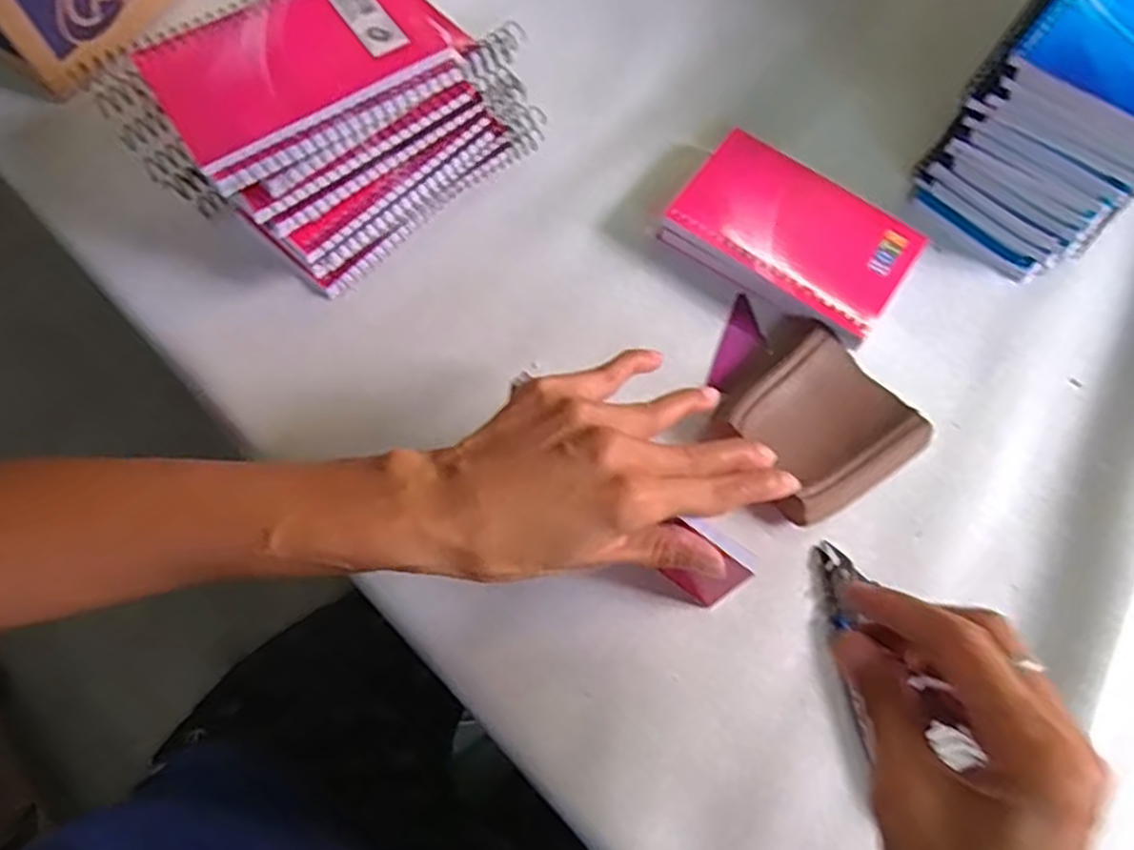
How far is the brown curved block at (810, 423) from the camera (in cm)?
41.2
